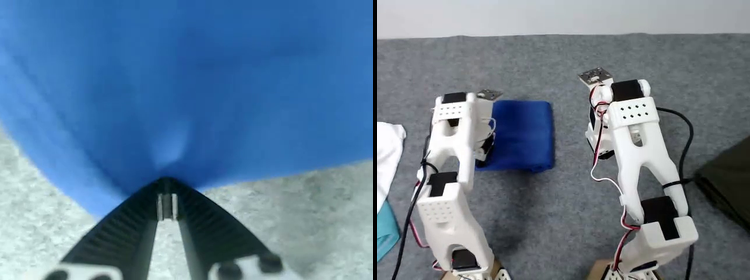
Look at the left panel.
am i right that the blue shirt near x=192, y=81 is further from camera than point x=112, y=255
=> yes
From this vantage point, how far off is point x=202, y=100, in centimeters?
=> Around 11.5 centimeters.
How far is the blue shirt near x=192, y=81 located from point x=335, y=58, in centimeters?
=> Looks like 6.3 centimeters.
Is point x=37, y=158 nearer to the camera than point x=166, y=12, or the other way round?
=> That's point x=166, y=12.
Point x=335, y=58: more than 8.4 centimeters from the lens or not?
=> yes
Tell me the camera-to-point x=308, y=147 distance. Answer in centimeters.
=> The depth is 14.0 centimeters.
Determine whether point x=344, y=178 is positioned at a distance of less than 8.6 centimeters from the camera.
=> no
